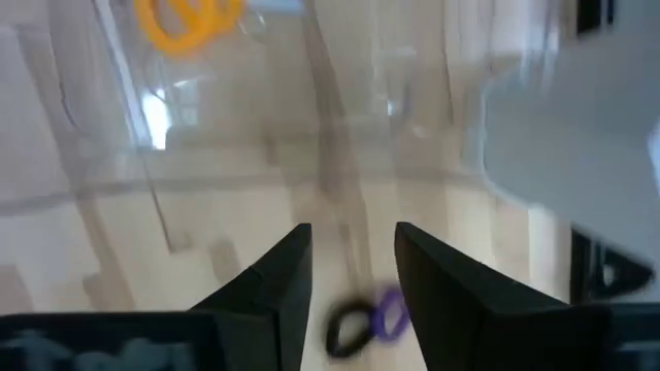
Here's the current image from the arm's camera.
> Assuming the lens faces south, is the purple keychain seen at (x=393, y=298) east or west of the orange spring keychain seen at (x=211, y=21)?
west
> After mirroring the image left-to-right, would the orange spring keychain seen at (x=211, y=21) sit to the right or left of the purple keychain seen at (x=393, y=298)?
right
